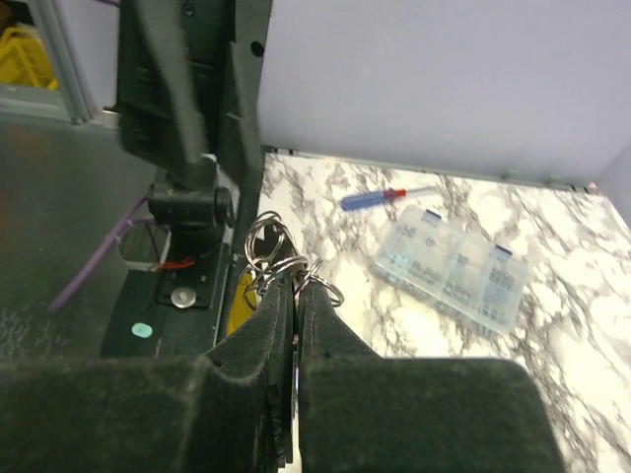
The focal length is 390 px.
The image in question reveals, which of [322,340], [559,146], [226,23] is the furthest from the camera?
[559,146]

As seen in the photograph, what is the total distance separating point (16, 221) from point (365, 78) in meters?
0.573

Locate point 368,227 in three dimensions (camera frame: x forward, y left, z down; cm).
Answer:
(62.8, -8.0, -2.0)

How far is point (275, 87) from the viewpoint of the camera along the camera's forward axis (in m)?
0.670

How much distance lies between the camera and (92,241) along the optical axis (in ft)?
1.722

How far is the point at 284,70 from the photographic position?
64.8cm

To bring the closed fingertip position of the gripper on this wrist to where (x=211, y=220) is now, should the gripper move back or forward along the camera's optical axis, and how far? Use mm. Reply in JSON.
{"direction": "forward", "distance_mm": 295}

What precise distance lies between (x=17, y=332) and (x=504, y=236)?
711 mm

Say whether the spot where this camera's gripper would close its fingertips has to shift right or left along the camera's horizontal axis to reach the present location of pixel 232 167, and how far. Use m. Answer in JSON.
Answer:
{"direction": "left", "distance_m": 0.038}

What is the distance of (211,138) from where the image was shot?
0.212 m

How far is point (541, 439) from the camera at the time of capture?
29 millimetres

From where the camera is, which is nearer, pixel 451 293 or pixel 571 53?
pixel 451 293

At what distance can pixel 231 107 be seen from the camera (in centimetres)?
20.1

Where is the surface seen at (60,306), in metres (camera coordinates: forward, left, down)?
(0.460, 0.310, 0.081)

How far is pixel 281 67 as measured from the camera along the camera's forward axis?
25.36 inches

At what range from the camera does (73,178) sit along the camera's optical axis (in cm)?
59.4

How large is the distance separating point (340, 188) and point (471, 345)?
1.072 ft

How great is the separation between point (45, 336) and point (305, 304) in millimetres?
455

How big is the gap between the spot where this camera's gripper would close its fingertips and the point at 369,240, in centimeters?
46.8

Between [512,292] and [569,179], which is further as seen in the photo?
[569,179]

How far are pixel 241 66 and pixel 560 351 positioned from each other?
56.0cm

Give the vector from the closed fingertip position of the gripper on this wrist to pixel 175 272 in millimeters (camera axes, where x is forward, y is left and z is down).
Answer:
(362, 183, 24)

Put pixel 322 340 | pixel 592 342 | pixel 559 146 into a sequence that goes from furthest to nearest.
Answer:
pixel 559 146, pixel 592 342, pixel 322 340

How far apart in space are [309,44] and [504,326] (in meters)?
0.511

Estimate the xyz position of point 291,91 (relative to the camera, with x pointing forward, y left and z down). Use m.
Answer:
(0.677, 0.048, -0.260)

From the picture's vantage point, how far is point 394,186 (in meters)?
0.703

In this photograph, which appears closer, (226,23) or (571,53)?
(226,23)
